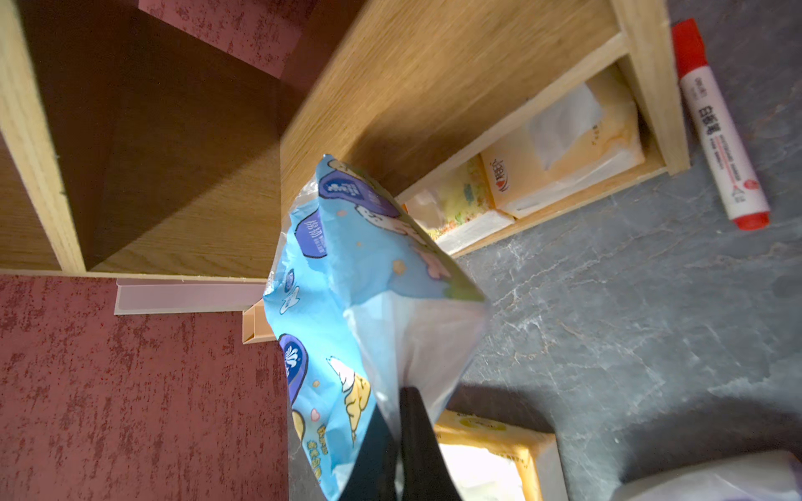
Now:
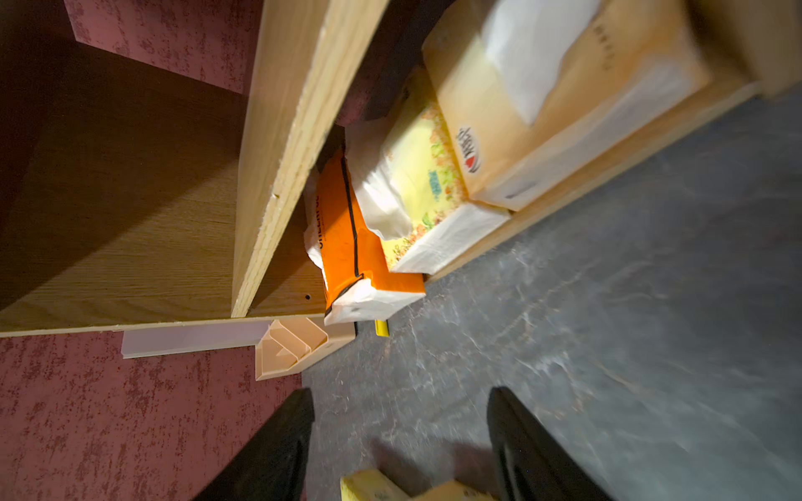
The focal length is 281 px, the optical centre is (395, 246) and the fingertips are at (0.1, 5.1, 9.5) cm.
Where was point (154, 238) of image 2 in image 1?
[220, 205]
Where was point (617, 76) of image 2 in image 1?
[599, 150]
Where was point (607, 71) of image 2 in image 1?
[594, 145]
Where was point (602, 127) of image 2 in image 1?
[589, 177]
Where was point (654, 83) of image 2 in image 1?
[621, 158]
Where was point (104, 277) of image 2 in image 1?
[185, 235]
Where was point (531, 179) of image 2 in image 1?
[538, 200]
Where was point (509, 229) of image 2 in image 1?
[510, 230]
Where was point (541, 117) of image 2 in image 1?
[553, 166]
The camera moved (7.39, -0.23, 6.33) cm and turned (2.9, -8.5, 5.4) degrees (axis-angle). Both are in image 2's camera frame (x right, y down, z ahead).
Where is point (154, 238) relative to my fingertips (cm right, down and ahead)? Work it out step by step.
Match in image 1: (220, 205)
Lens distortion: small
Without the rotation = (220, 205) rotated by (-2.9, 8.5, -5.4) degrees = (272, 235)
Disparity in x = 272 − 154 = 118 px
Pixels from centre = 272 − 395 = -123 px
Depth = (focal length × move right − pixels from centre × move ahead) / disparity = (281 × 7.39 − (-123) × 6.33) / 118 = (2076.59 − (-778.59)) / 118 = 2855.18 / 118 = 24.2 cm
Right of the camera = (x − centre x) × depth / focal length = (154 − 395) × 24.2 / 281 = -20.8 cm
Down from the camera = (y − centre y) × depth / focal length = (238 − 246) × 24.2 / 281 = -0.7 cm
From the fingertips = (right, down, depth) − fingertips = (-20.8, -0.7, 24.2) − (0.1, 5.1, 9.5) = (-20.9, -5.8, 14.7) cm
Between the fingers? no
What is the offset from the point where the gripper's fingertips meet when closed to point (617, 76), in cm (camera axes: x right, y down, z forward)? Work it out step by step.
Match in image 1: (599, 150)
Lens distortion: small
Without the rotation = (599, 150) rotated by (-2.9, 8.5, -5.4) degrees = (655, 132)
Disparity in y = 132 − 76 = 56 px
Pixels from centre = 132 − 246 = -114 px
Depth = (focal length × move down − pixels from centre × move ahead) / disparity = (281 × (-0.23) − (-114) × 6.33) / 56 = (-64.63 − (-721.62)) / 56 = 656.99 / 56 = 11.7 cm
Right of the camera ≈ 9.3 cm
Down from the camera ≈ -6.6 cm
From the fingertips = (right, down, depth) − fingertips = (9.3, -6.6, 11.7) − (0.1, 5.1, 9.5) = (9.2, -11.7, 2.2) cm
Between the fingers? no
